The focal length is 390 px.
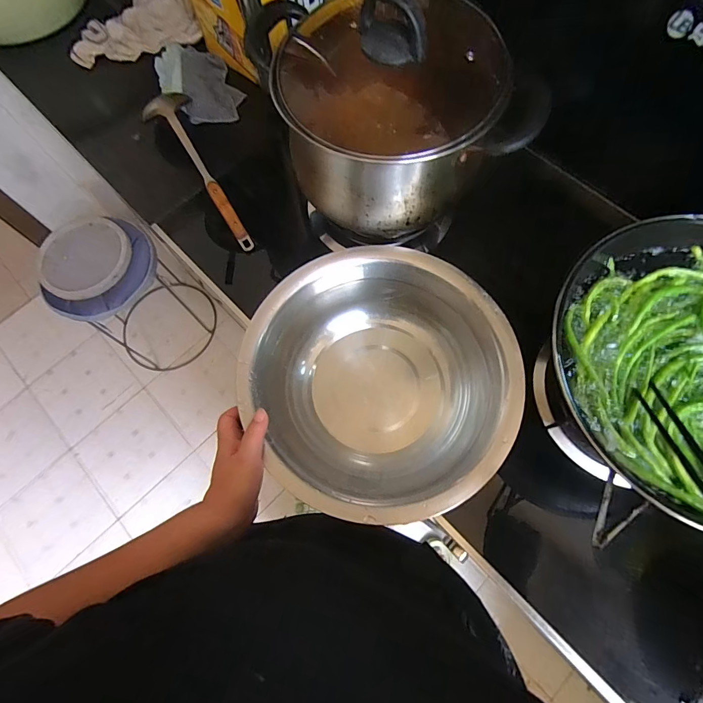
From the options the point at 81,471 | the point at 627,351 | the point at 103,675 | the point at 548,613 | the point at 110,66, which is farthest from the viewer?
the point at 81,471

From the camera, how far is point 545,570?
635 millimetres

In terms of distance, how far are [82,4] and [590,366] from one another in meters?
1.263

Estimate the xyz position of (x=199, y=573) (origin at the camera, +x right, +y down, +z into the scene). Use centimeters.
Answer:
(-14.0, 20.4, 35.6)

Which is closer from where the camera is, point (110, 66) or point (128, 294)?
point (110, 66)

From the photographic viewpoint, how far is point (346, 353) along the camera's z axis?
510 mm

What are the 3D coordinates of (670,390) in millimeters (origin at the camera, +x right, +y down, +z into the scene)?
(318, 39, 386)

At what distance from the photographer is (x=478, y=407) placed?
1.483 feet

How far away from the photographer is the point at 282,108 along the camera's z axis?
41.5 cm

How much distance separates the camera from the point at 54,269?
1008 millimetres

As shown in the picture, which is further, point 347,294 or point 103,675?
point 347,294

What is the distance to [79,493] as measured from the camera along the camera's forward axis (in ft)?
4.158

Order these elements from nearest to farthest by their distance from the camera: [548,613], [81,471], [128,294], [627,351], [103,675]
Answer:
[103,675] < [627,351] < [548,613] < [128,294] < [81,471]

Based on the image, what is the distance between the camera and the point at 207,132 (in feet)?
3.544

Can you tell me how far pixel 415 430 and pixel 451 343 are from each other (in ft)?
0.391

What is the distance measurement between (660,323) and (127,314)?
1.575 metres

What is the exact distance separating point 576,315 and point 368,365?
9.70 inches

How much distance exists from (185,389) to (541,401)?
4.007 feet

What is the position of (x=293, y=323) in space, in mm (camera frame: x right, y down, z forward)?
(-72, -35, 478)

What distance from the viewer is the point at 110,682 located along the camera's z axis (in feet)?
0.949

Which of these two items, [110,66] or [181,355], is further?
[181,355]

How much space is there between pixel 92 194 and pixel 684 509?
1795mm

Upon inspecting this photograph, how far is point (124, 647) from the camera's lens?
29.9 centimetres
